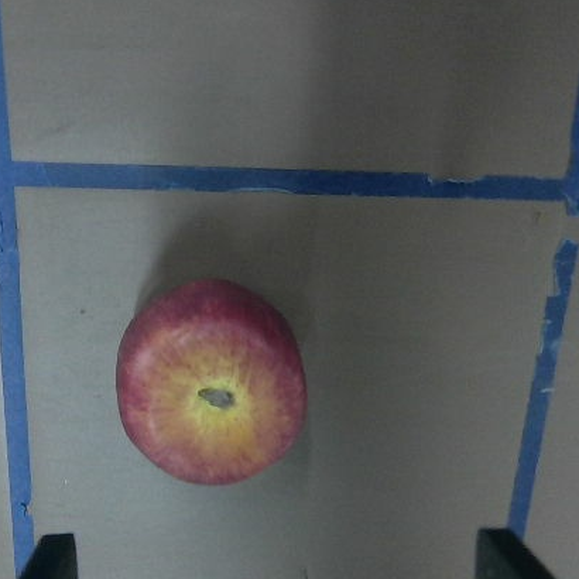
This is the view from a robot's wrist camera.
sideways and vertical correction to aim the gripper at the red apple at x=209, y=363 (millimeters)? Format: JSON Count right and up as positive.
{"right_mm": -17, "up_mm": 31}
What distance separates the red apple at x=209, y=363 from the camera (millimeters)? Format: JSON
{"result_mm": 227}
